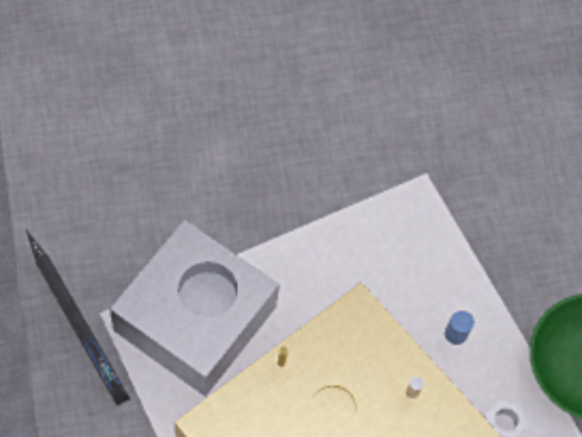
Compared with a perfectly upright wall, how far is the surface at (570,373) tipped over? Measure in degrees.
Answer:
89 deg
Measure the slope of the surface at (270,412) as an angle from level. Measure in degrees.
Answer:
0 deg
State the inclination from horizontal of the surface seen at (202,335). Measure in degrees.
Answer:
0 deg
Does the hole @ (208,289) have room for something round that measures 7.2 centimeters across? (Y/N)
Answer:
N
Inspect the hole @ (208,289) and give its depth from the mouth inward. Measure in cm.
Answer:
1.9 centimeters
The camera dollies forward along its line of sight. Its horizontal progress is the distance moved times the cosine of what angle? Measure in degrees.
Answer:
64 deg
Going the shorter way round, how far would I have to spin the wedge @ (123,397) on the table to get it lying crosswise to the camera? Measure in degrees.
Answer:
59 deg
